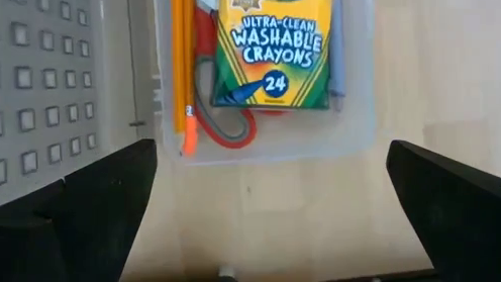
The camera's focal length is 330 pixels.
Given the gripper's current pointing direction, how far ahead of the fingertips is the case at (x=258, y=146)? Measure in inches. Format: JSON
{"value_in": 4.6}
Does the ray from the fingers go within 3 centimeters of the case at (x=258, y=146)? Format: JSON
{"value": false}
